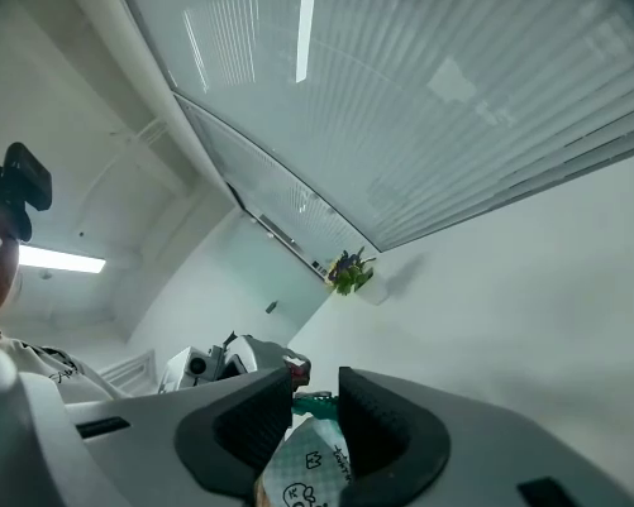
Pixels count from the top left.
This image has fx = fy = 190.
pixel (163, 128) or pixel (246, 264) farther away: Pixel (246, 264)
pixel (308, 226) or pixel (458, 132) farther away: Pixel (308, 226)
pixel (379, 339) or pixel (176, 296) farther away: Pixel (176, 296)
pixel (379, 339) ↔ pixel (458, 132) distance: 1.4 feet
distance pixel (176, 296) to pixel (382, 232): 9.8 feet
